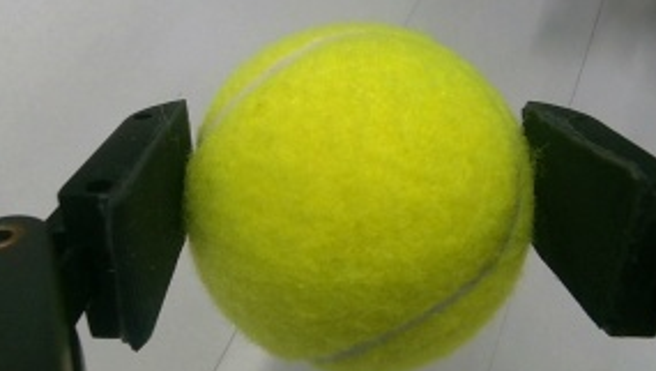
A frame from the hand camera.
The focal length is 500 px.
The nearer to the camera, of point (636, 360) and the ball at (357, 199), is the ball at (357, 199).
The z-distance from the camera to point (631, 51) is 273 mm.
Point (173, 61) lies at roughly 235 mm from the camera.
